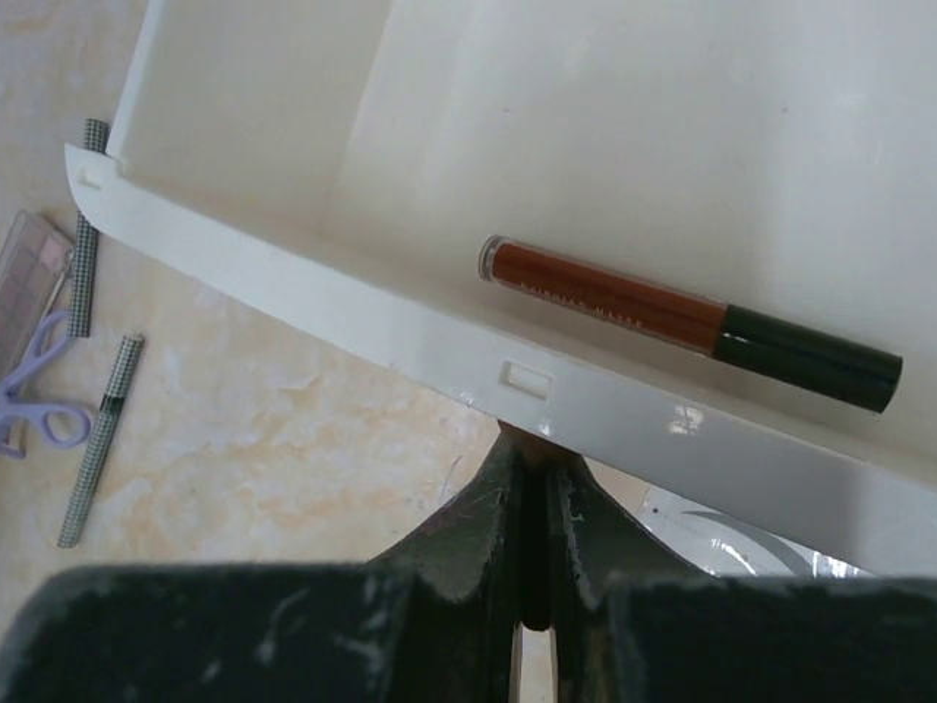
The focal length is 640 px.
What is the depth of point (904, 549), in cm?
8.8
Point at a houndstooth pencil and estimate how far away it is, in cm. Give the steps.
Pixel: (131, 344)
Endpoints: (65, 547), (134, 335)
Apparent size = √((134 - 65)² + (547 - 335)²) = 223 px
True size ≈ 13.0 cm
Distance = focal length × true size / apparent size = 640 × 13.0 / 223 = 37.3 cm
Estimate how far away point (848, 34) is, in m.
0.150
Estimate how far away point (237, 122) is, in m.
0.167
